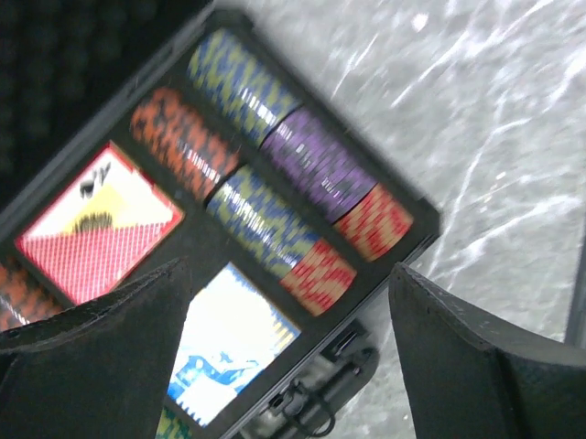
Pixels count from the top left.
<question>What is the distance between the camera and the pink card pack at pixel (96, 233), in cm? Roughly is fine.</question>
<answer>25 centimetres.</answer>
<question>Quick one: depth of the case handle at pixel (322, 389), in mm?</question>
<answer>295 millimetres.</answer>
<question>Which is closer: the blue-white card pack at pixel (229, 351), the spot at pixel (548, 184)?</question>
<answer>The blue-white card pack at pixel (229, 351).</answer>
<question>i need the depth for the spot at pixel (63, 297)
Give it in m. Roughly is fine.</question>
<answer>0.27 metres.</answer>
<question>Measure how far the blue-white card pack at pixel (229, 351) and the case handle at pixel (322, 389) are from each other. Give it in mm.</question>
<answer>86 millimetres.</answer>
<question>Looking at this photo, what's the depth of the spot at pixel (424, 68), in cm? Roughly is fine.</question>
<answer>30 centimetres.</answer>
